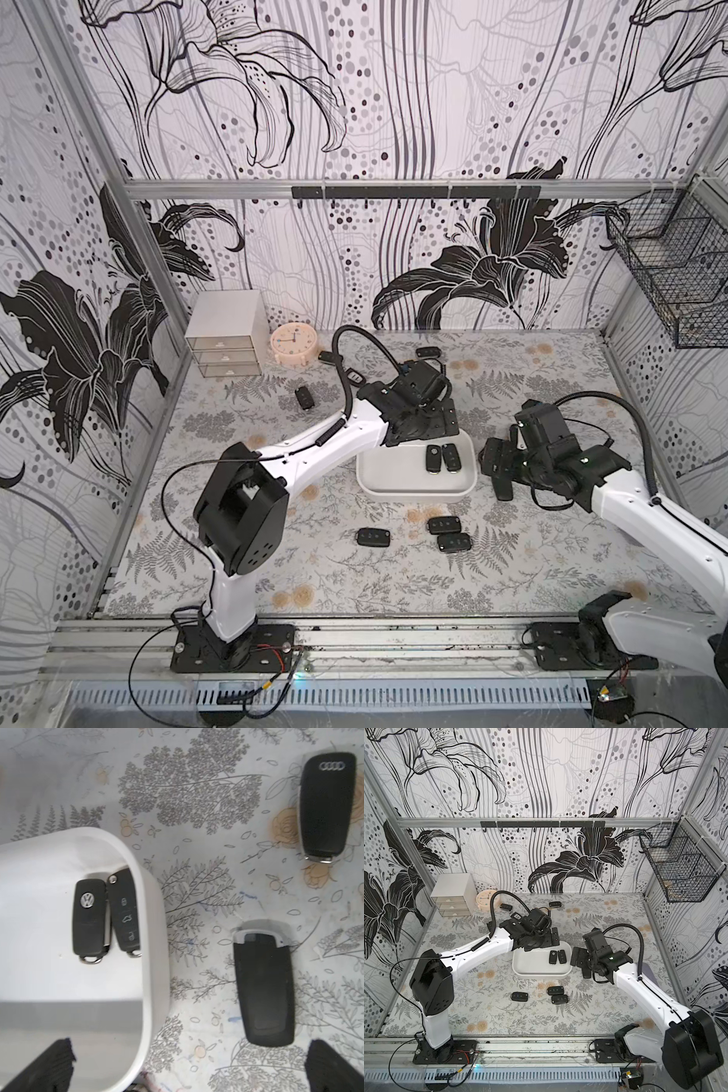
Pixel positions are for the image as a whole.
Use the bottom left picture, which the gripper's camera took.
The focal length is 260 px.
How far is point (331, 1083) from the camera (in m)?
0.079
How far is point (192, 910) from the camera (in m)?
0.217
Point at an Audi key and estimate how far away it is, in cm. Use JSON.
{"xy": [325, 806], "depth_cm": 17.6}
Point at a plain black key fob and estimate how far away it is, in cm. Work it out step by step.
Position in the image: (263, 983)
Edge pixels: (237, 993), (294, 987)
Size in the image = √((294 - 237)² + (993 - 987)²) = 57 px
Actual size ≈ 3.9 cm
Distance = focal length × actual size / size in the image = 260 × 3.9 / 57 = 17.8 cm
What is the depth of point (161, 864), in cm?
22.8
